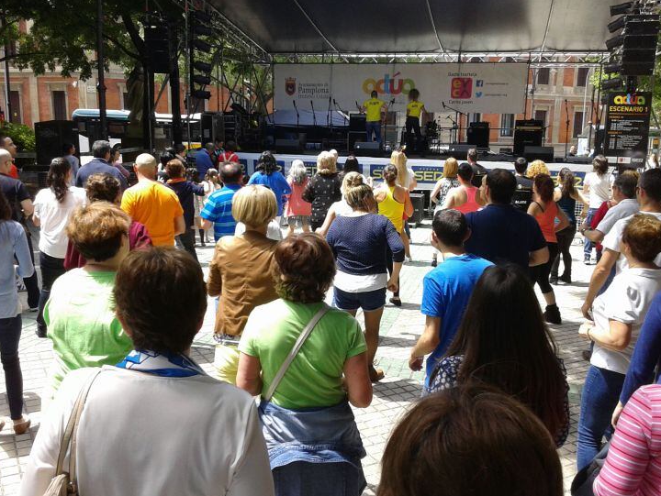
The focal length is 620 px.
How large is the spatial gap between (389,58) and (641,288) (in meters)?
21.5

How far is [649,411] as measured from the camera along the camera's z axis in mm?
1755

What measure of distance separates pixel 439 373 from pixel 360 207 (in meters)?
2.62

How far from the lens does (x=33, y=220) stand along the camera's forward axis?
18.7ft

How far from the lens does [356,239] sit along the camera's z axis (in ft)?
15.1

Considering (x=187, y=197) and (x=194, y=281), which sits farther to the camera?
(x=187, y=197)

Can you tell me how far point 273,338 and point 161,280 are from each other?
32.3 inches

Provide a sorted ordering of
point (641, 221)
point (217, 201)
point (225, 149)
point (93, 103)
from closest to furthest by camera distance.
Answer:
point (641, 221) < point (217, 201) < point (225, 149) < point (93, 103)

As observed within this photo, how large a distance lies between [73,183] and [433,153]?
38.9 ft

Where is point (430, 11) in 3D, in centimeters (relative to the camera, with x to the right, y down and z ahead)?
(275, -654, 1710)

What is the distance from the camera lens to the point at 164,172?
826cm

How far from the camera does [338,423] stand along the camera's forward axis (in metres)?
2.48

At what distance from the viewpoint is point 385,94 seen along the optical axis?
22.2m

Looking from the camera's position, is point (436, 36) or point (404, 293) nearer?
point (404, 293)

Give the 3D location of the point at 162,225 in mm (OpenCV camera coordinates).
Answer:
(-1504, -206, 5556)

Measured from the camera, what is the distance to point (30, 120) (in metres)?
44.4

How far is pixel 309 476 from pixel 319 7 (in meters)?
17.0

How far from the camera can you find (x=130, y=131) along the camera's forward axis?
18.9 metres

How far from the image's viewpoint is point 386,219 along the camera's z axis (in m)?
4.73

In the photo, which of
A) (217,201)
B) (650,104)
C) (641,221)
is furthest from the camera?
(650,104)

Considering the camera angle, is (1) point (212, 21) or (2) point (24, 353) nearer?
(2) point (24, 353)

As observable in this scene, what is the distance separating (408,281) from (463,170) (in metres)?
2.41

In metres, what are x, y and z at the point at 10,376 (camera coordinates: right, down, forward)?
(-2.08, 0.84, 4.03)
